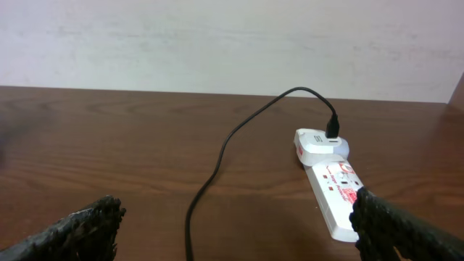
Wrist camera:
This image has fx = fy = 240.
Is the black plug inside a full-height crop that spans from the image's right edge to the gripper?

yes

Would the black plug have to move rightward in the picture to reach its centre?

no

